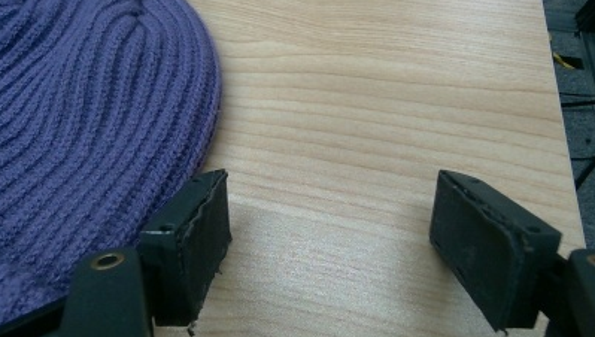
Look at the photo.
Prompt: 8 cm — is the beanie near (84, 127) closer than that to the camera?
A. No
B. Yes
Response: A

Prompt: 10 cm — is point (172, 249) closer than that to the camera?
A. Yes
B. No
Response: A

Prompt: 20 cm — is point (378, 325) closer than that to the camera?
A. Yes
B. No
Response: A

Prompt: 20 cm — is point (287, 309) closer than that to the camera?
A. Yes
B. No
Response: A

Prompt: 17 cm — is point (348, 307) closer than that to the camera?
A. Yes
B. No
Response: A

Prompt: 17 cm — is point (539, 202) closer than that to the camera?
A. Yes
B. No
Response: A

